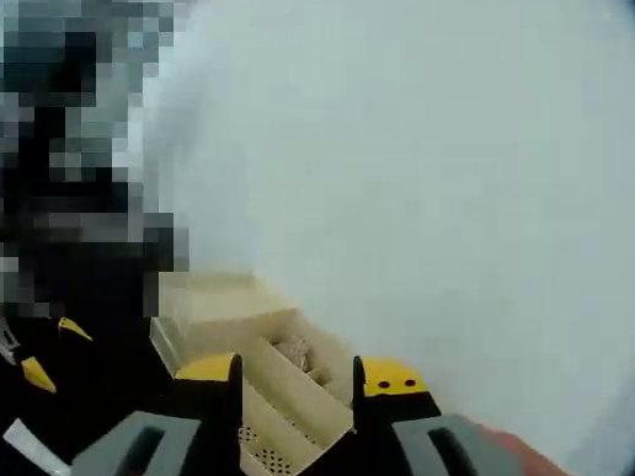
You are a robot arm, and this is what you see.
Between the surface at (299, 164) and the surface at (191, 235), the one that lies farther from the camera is the surface at (191, 235).
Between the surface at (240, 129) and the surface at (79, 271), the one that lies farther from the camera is the surface at (240, 129).
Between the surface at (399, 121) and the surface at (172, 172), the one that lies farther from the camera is the surface at (172, 172).
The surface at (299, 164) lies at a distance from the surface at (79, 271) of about 58 cm.
